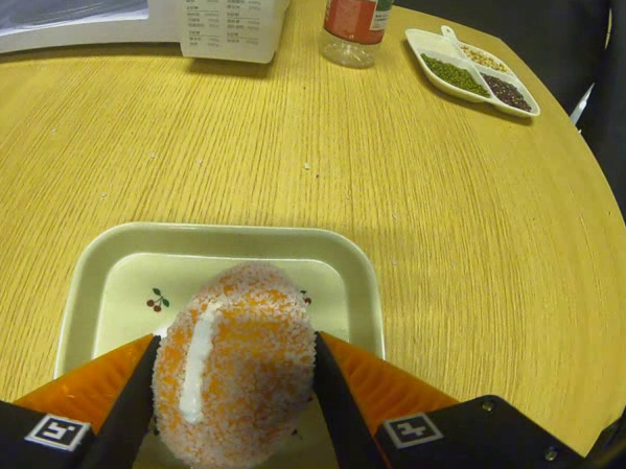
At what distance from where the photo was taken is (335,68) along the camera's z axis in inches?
10.95

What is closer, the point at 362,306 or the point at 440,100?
the point at 362,306

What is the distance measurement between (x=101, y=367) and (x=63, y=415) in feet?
0.112

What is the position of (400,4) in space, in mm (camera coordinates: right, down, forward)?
(201, -473, 478)

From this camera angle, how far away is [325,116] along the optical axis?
0.780 ft

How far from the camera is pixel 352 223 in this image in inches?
7.64

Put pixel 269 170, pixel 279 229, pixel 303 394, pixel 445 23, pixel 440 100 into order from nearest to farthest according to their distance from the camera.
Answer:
pixel 303 394
pixel 279 229
pixel 269 170
pixel 440 100
pixel 445 23

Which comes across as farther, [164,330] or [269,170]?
[269,170]

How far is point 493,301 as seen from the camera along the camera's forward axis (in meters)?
0.187

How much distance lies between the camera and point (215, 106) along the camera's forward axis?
0.223m

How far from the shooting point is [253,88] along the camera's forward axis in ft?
0.793

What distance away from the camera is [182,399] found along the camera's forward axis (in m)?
0.094

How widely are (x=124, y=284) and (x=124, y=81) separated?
20.3cm

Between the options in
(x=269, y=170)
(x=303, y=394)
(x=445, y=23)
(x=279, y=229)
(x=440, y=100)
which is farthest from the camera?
(x=445, y=23)

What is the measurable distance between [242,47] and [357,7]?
10.9cm

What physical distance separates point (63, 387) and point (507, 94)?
0.435 meters

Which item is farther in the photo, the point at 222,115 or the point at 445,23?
the point at 445,23

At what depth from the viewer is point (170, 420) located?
0.092 meters

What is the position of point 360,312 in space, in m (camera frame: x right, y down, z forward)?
(0.024, 0.044, 0.162)

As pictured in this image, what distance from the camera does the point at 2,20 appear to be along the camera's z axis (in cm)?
16.8

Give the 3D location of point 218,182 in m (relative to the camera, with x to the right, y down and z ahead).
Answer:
(-0.055, -0.035, 0.190)

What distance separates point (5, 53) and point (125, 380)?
1.517 feet

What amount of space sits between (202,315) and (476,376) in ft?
0.517
